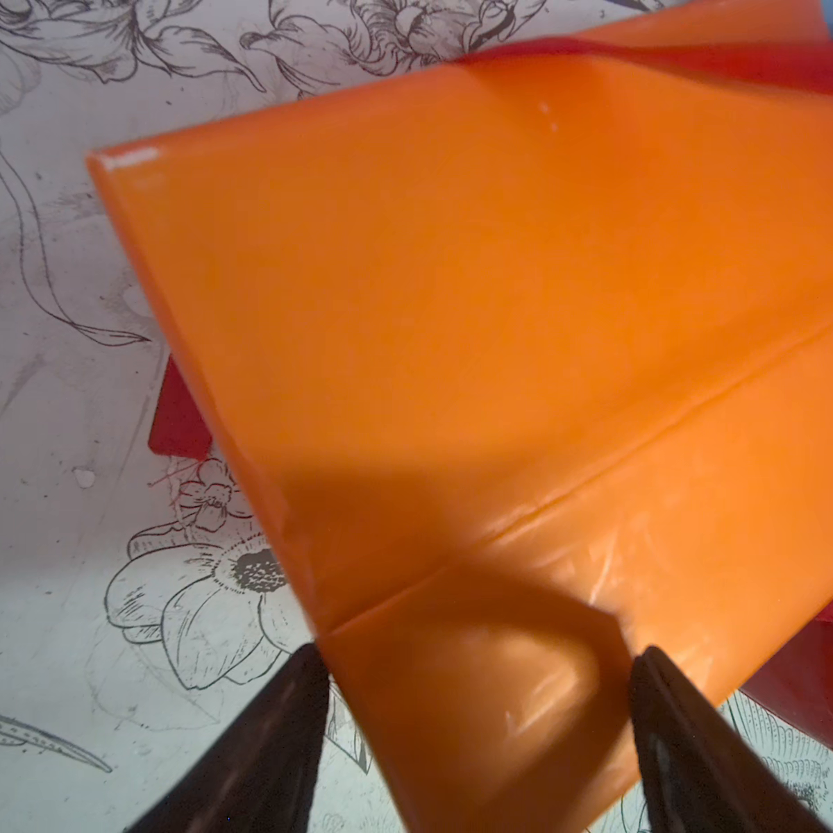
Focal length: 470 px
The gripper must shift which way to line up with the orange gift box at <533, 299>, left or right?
Right
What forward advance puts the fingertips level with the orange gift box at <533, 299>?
1.1 inches
